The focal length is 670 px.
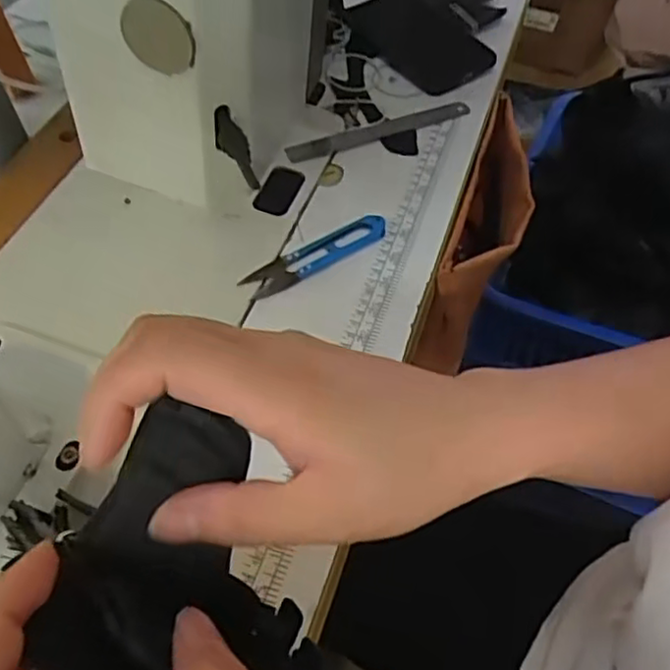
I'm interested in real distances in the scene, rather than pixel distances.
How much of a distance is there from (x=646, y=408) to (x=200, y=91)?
1.048ft

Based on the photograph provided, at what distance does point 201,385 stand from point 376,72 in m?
0.50

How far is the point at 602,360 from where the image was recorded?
12.11 inches

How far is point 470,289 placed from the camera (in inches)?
20.70

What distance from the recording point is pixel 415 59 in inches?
24.11

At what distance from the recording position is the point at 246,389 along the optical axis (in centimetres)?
19.4

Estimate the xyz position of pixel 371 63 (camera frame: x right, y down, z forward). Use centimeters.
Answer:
(3.4, -25.3, 61.9)

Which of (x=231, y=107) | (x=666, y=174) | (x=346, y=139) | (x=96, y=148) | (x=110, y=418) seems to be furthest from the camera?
(x=666, y=174)

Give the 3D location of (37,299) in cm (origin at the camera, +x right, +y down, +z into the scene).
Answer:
(-19.6, -2.4, 43.9)

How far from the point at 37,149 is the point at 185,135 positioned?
162mm

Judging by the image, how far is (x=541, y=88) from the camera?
1637mm

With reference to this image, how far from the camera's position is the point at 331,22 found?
0.63 meters

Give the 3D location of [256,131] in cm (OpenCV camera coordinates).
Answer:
(-6.1, -15.9, 51.8)

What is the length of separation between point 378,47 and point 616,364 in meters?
0.43

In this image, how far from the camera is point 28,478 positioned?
36.2cm

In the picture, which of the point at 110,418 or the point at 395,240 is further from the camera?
the point at 395,240

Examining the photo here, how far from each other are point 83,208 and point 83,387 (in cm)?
15.4

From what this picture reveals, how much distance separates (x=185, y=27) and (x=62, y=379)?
22.0 cm

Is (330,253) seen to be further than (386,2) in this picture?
No

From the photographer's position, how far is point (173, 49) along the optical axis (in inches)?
15.68

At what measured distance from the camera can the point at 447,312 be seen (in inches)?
21.17

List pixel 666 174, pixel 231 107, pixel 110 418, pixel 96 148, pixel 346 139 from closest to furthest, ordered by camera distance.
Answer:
1. pixel 110 418
2. pixel 231 107
3. pixel 96 148
4. pixel 346 139
5. pixel 666 174

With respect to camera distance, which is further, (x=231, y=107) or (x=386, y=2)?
(x=386, y=2)
